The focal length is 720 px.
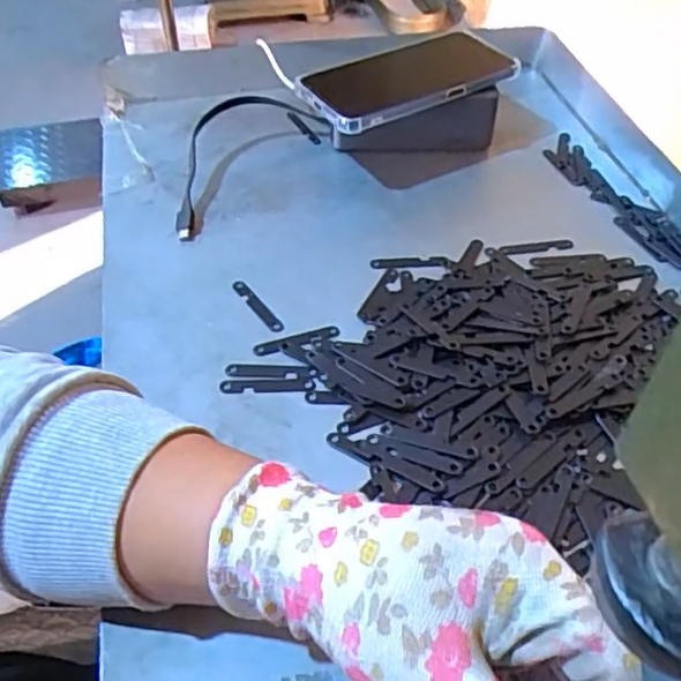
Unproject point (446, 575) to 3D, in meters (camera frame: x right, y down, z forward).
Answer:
(0.033, 0.072, 0.221)

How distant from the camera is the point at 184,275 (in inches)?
18.38

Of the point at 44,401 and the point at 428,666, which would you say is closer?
the point at 428,666

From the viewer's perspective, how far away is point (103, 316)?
0.43m

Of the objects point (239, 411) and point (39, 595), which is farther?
point (239, 411)

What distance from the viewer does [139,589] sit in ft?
0.90

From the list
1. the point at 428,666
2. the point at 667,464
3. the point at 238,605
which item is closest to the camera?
the point at 667,464

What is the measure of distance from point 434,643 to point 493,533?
3.8 cm

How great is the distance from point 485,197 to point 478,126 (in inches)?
3.07

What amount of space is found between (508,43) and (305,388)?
423mm

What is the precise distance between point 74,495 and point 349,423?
152mm

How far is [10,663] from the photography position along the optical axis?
47.8cm

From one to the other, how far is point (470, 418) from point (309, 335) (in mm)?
107

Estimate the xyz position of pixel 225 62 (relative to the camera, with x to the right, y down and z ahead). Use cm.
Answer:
(-10.0, -24.2, 62.6)

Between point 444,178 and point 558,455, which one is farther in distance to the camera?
point 444,178

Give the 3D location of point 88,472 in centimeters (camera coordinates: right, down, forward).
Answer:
(-9.7, 5.1, 27.6)

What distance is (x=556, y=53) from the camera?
65.4 centimetres

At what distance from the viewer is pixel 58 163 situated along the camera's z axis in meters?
1.82

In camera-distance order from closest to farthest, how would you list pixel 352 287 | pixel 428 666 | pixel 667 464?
pixel 667 464, pixel 428 666, pixel 352 287

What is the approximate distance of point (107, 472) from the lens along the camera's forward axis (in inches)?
10.81

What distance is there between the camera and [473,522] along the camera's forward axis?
23.5 cm

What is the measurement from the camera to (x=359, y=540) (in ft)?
0.77

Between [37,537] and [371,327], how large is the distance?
221mm
